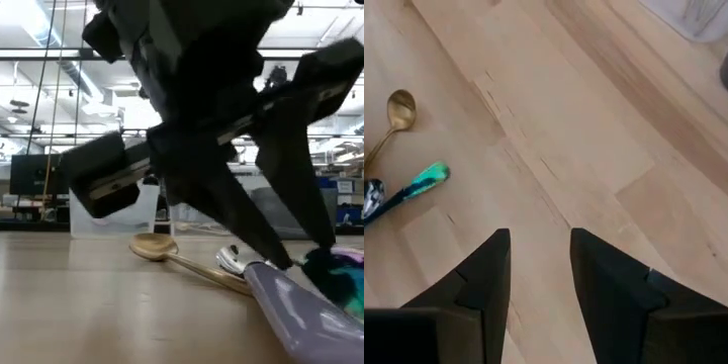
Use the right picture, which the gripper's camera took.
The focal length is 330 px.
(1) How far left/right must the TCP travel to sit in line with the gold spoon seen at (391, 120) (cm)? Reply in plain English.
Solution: Relative to the jaws, the side-to-side position of the gold spoon seen at (391, 120) is 13.6 cm to the left.
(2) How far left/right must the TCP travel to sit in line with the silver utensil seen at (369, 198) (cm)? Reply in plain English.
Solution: Relative to the jaws, the side-to-side position of the silver utensil seen at (369, 198) is 14.7 cm to the left.
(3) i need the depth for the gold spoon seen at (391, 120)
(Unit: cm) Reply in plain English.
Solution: Relative to the camera, the gold spoon seen at (391, 120) sits at a depth of 33.5 cm.
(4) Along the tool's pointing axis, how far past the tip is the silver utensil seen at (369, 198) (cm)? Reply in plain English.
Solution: In the pointing direction, the distance still to close between the jaws and the silver utensil seen at (369, 198) is 18.8 cm.
